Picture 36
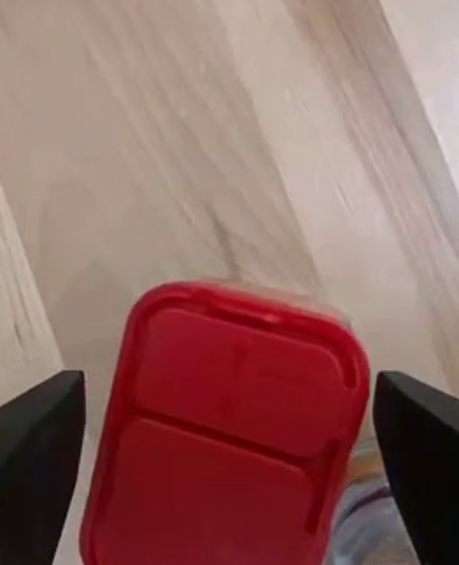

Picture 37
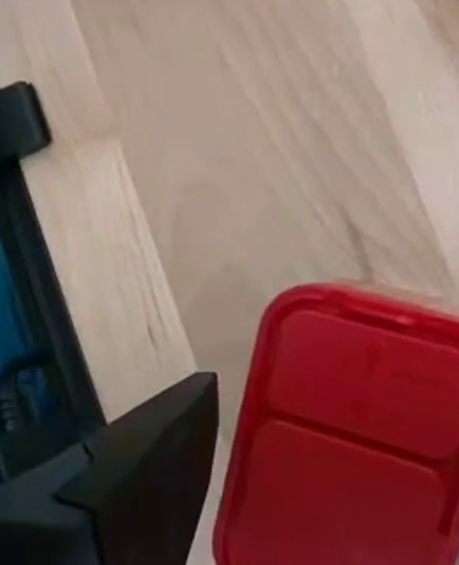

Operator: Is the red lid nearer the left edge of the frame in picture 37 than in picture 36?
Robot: no
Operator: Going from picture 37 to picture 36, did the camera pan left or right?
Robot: right
